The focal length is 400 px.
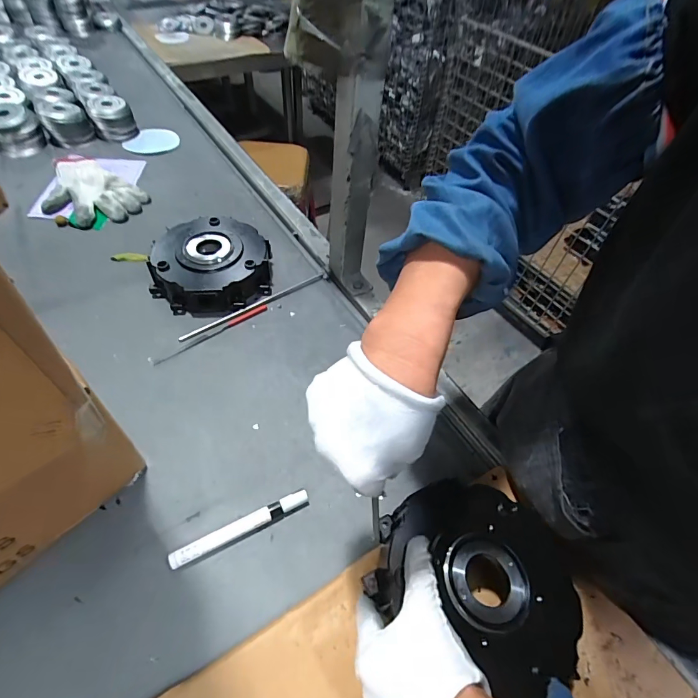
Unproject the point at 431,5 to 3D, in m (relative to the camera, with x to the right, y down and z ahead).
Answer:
(0.400, -1.670, 1.928)

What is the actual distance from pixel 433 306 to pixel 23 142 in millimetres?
954

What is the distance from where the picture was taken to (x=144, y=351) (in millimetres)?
533

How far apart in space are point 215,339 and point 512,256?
41.9cm

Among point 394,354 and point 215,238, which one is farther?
point 215,238

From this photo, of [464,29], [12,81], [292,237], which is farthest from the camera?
[464,29]

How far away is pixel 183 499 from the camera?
425 mm

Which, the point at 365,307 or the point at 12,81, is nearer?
the point at 365,307

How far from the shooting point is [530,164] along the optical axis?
0.26 m

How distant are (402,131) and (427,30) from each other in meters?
0.44

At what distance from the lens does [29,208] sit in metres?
0.69

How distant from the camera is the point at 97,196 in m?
0.70

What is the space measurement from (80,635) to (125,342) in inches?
13.01

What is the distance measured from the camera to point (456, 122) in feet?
5.13

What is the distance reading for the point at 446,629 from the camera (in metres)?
0.29

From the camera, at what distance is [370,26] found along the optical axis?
1.241 feet

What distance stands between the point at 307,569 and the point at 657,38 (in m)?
0.47

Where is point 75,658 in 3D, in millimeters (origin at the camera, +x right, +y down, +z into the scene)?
(-238, 270, 345)

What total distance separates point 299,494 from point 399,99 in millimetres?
2153

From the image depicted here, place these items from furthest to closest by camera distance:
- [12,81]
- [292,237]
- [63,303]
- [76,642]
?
[12,81] > [292,237] > [63,303] > [76,642]

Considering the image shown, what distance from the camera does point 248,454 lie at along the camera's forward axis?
0.47 meters

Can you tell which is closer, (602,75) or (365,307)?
(602,75)

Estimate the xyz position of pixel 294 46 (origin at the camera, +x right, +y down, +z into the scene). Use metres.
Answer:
(-0.055, -0.311, 0.407)
